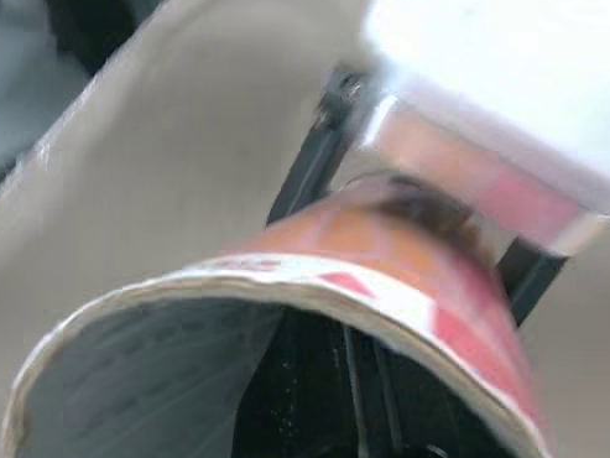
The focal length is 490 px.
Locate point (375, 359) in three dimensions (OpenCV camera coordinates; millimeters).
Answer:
(9, 17, 61)

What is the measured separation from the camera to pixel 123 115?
235 millimetres

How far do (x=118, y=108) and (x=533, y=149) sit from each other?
22.2cm

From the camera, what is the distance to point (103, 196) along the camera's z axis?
216 mm

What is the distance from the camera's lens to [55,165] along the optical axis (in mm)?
223

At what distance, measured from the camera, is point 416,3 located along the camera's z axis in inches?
2.18

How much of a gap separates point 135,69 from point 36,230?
0.094 m

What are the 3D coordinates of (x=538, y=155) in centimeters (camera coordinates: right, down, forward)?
(2.5, -0.8, 5.3)

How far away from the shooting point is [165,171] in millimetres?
220

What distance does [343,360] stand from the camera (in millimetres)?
61

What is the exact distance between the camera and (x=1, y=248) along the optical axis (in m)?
0.206

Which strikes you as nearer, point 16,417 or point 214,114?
point 16,417

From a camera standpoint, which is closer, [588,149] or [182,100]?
[588,149]

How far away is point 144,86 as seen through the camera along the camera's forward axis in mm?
242

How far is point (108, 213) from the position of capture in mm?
212

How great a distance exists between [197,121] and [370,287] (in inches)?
7.84

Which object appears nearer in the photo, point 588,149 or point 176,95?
point 588,149

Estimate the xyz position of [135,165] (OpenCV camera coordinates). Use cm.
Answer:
(-7.7, -2.9, 22.2)

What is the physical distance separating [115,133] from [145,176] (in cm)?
3.0

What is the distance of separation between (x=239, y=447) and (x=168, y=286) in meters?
0.022
